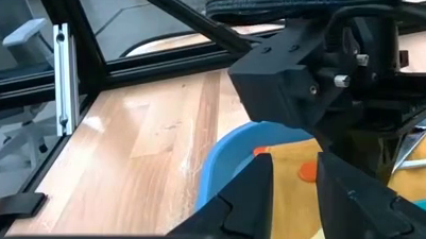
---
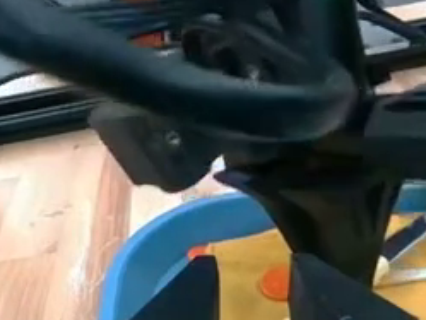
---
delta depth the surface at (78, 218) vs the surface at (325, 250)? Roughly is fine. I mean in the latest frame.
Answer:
I'd say 16 centimetres.
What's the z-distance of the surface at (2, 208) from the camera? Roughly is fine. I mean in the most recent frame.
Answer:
It's about 41 centimetres away.
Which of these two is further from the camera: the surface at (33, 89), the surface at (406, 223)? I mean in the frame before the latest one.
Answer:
The surface at (33, 89) sits farther back.
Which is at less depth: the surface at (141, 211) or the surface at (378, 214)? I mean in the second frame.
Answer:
The surface at (378, 214) is in front.
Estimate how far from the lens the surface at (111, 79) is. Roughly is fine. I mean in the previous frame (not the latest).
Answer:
Close to 53 centimetres.
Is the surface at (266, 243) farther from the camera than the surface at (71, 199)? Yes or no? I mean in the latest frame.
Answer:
no
